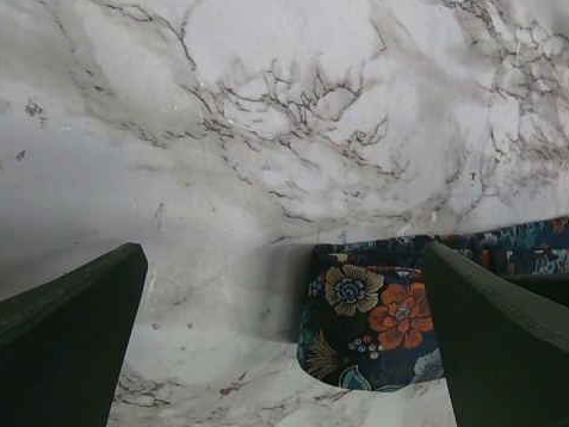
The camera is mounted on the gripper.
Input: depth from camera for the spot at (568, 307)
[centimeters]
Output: About 26.3 cm.
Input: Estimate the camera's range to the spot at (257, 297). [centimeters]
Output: That's 21.1 cm.
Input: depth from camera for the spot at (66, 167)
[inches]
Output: It's 6.0 in away.
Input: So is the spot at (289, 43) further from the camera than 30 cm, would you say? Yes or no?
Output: no
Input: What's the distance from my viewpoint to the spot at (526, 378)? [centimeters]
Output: The camera is 8.2 cm from the spot at (526, 378).
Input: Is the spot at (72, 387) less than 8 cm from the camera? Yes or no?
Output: no
